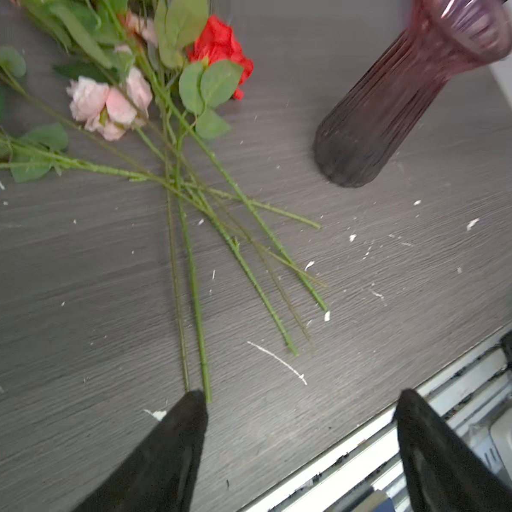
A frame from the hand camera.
If the robot picked up the dark pink vase at pixel x=401, y=97, it would carry it to the flower stems at pixel x=195, y=288 by moving it to the left in the frame.
The answer for where the flower stems at pixel x=195, y=288 is vertically in the image relative to the dark pink vase at pixel x=401, y=97 is down.
